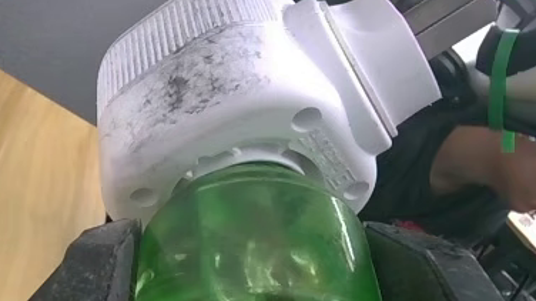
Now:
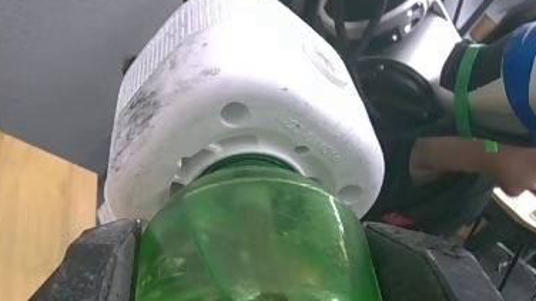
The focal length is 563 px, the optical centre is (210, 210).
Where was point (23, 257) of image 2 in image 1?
[33, 206]
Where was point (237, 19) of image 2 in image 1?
moved
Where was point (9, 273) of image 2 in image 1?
[18, 219]
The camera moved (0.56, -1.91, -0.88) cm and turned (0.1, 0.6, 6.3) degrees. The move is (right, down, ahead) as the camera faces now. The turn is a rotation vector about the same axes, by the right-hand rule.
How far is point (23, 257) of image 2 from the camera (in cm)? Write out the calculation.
In image 1: (33, 206)
Lens distortion: small
Without the rotation = (33, 206) rotated by (-0.1, -0.6, -6.3) degrees = (27, 227)
Disparity in y = 227 - 257 = -30 px
Pixels from centre = 227 - 210 = 17 px
Depth = (focal length * move down - pixels from centre * move ahead) / disparity = (563 * (-1.91) - 17 * (-0.88)) / (-30) = (-1075.33 - (-14.96)) / (-30) = -1060.37 / (-30) = 35.3 cm
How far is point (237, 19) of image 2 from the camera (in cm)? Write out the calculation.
In image 1: it moved, so can't triangulate
Depth by eye: about 11.2 cm
